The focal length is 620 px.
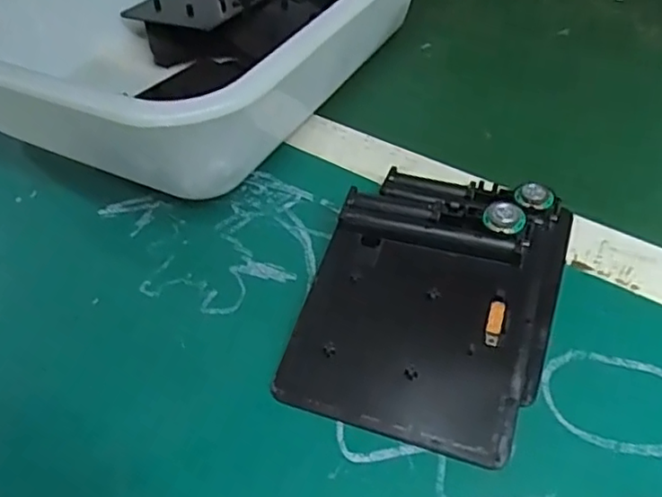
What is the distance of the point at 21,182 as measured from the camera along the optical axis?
43.4 cm

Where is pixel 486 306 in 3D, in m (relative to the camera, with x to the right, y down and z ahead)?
(0.075, 0.027, 0.309)

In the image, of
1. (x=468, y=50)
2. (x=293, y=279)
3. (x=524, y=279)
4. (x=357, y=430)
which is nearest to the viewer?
(x=357, y=430)

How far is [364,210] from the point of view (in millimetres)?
349

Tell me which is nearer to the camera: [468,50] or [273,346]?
[273,346]

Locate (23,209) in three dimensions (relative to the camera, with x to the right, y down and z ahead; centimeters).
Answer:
(-20.9, -2.6, 41.0)

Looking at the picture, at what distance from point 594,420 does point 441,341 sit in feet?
0.235

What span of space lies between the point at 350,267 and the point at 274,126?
0.404 ft

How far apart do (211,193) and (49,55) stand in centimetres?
21.2

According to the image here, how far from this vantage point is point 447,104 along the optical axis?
47.2 centimetres

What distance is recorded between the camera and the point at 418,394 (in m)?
0.290

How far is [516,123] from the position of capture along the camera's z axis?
45.3cm

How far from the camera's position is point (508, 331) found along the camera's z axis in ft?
0.998

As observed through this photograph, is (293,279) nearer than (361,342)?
No

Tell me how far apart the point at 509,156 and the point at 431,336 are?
0.564 feet

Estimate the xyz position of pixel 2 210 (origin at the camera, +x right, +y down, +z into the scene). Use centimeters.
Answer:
(-22.3, -2.5, 40.7)

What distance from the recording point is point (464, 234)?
333 mm

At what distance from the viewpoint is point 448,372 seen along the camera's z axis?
295 millimetres

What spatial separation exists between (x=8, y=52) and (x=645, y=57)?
491mm

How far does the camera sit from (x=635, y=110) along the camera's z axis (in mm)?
466

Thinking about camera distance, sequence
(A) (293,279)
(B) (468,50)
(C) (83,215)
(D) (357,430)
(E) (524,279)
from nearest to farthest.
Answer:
(D) (357,430)
(E) (524,279)
(A) (293,279)
(C) (83,215)
(B) (468,50)

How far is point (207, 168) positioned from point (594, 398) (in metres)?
0.231
